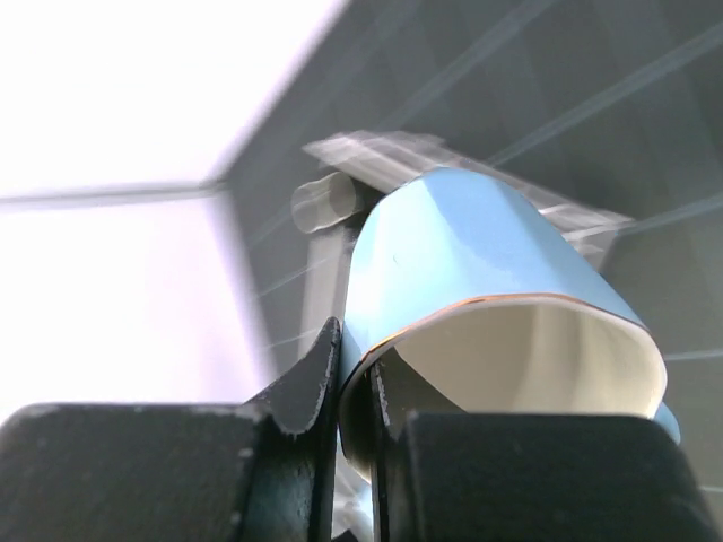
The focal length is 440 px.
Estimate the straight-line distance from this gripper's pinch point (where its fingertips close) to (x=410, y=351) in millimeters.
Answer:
28

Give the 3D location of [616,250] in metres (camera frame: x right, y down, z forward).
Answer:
(0.217, -0.018, 0.376)

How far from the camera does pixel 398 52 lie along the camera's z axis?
1.723 ft

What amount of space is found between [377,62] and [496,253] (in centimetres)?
50.7

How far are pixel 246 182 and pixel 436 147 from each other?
51.4 cm

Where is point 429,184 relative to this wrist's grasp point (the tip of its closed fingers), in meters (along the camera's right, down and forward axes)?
(0.027, -0.049, 0.009)

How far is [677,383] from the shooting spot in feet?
1.17

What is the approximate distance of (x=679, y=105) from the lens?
12.70 inches

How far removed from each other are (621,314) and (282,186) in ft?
2.40

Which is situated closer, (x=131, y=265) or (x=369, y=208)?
(x=369, y=208)

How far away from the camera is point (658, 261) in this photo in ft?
1.16

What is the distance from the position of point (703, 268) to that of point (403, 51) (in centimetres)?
37.9

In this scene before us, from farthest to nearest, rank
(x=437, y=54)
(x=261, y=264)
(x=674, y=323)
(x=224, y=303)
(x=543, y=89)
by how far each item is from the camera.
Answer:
1. (x=224, y=303)
2. (x=261, y=264)
3. (x=437, y=54)
4. (x=543, y=89)
5. (x=674, y=323)

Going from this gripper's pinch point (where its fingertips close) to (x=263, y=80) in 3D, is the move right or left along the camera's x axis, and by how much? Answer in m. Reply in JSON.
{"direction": "left", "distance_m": 0.163}

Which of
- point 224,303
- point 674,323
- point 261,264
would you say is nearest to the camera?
point 674,323

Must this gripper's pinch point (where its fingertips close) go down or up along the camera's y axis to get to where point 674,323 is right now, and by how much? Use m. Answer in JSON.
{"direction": "down", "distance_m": 0.024}

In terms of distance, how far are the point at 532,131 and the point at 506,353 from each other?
313mm

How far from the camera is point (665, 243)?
1.134 feet

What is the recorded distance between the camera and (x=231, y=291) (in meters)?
1.02

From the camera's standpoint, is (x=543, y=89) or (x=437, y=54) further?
(x=437, y=54)

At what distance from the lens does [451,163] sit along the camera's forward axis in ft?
1.49

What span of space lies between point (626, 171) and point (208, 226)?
2.911ft

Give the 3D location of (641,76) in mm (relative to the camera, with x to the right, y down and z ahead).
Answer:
(215, -150, 338)

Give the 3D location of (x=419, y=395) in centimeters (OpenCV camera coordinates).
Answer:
(1.1, 2.4, 8.3)

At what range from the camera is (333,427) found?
0.10m

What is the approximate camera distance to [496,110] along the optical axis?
438 mm

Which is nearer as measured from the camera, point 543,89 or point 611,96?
point 611,96
